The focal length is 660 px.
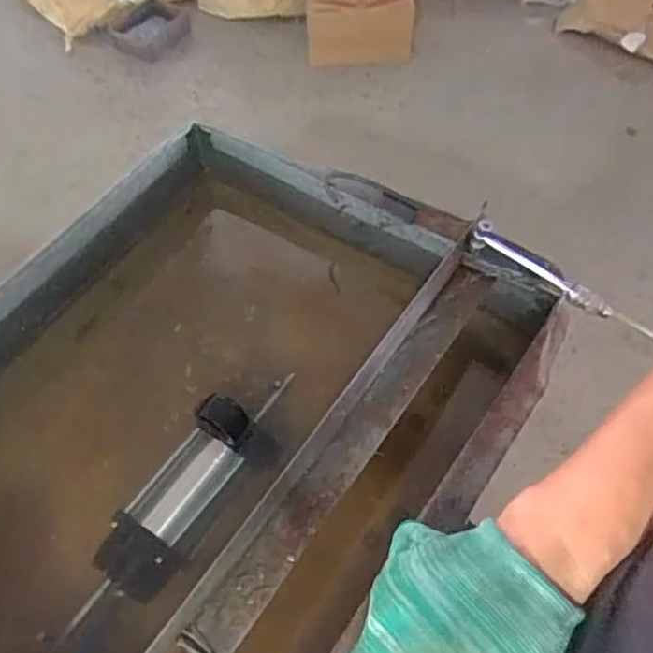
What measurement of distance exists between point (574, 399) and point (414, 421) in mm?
869

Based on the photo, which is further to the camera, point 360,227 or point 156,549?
point 360,227

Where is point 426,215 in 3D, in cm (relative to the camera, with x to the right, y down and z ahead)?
(12.3, -13.0, 82.6)

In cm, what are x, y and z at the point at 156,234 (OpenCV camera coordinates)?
(-23.1, -11.9, 92.2)

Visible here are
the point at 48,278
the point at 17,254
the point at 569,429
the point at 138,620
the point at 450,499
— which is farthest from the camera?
the point at 17,254

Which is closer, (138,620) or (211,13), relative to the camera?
(138,620)

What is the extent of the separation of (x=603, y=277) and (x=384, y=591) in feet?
5.653

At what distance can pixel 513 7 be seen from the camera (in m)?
2.488

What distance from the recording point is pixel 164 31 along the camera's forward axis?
7.957 ft

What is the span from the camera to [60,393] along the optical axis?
3.007 feet

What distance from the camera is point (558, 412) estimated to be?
1.565 meters

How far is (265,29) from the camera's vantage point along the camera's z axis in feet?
8.207

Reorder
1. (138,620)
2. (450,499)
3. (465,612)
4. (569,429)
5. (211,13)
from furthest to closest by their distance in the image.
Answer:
(211,13) → (569,429) → (138,620) → (450,499) → (465,612)

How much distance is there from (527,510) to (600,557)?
0.044 metres

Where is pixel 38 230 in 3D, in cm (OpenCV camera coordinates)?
(-81.1, -25.7, 191.3)

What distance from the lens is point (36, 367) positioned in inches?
35.38

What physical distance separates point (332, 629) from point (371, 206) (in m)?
0.540

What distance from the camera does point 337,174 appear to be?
873mm

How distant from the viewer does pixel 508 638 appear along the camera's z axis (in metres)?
0.287

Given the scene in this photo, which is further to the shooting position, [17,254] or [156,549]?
[17,254]

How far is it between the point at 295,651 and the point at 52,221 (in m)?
1.499

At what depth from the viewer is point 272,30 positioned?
2508mm

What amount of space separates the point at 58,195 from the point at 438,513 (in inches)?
65.37
